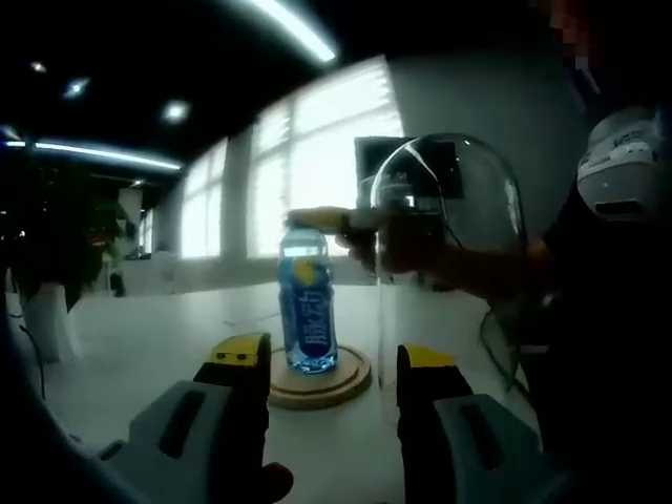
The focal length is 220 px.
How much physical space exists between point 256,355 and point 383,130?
1.856 meters

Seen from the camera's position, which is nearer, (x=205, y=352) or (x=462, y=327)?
(x=205, y=352)

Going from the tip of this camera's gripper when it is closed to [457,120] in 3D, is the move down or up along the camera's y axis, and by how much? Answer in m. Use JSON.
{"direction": "up", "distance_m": 0.961}

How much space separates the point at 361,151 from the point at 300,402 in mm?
1241

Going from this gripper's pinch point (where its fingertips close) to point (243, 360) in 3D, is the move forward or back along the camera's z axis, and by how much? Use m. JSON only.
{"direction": "back", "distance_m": 0.044}

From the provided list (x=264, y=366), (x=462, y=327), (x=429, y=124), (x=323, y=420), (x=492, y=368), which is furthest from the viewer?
(x=429, y=124)

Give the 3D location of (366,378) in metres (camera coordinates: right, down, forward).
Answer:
(0.033, 0.172, 0.249)

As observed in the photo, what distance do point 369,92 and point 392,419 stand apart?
219.7 cm

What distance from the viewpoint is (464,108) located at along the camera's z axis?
1226 millimetres

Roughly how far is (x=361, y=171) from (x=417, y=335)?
3.259 feet

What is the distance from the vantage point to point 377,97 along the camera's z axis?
163.7 cm

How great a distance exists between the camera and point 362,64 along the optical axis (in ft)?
5.641

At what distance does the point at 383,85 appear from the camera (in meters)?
1.611

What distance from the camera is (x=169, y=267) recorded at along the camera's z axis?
5.468 ft

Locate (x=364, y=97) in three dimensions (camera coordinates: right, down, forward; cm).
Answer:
(21.8, -136.4, 171.5)

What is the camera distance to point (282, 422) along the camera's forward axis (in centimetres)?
16.7

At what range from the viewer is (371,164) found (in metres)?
1.192

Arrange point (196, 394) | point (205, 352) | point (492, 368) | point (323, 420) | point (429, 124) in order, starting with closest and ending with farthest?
point (196, 394) < point (323, 420) < point (492, 368) < point (205, 352) < point (429, 124)

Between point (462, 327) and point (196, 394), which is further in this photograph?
point (462, 327)

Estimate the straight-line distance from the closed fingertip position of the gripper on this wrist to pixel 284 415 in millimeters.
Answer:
153

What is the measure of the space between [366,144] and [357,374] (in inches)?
47.90

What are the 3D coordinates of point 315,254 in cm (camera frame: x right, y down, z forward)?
(-3.0, 1.1, 25.8)

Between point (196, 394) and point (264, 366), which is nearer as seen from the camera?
point (196, 394)

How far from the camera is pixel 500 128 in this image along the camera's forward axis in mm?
1087

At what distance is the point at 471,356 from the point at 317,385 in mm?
238

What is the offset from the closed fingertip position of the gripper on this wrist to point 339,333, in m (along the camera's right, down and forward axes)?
(-0.001, 0.141, 0.336)

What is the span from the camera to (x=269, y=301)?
0.794 metres
